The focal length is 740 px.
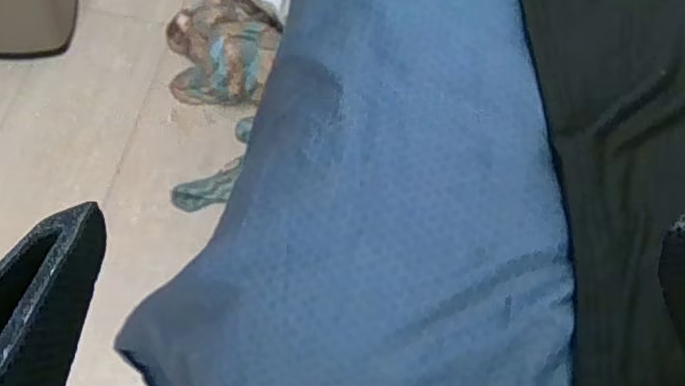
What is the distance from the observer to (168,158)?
1347 mm

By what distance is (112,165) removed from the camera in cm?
133.1

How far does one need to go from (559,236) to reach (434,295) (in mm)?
87

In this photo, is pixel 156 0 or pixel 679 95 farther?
pixel 156 0

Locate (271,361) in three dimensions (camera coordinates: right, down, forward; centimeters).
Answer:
(-4.5, 10.7, 45.7)

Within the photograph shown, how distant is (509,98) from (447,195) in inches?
3.48

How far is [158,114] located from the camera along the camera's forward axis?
1396 mm

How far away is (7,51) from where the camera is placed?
4.621ft

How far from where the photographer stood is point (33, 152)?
133.6cm

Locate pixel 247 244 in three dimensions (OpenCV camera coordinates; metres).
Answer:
(-0.063, 0.035, 0.484)

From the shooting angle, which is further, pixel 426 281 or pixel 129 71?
pixel 129 71

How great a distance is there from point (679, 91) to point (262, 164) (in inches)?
11.48

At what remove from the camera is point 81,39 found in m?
1.479

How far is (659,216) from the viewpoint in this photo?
18.44 inches

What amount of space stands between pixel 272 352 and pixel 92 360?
30.84 inches

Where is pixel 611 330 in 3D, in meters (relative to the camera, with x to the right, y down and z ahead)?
(0.160, 0.083, 0.439)

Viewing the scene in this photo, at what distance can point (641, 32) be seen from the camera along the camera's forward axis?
54.8cm

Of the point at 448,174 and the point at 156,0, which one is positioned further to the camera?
the point at 156,0

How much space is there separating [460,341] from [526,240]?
0.075 metres

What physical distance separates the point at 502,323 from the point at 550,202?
0.282ft

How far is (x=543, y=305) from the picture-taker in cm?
44.5
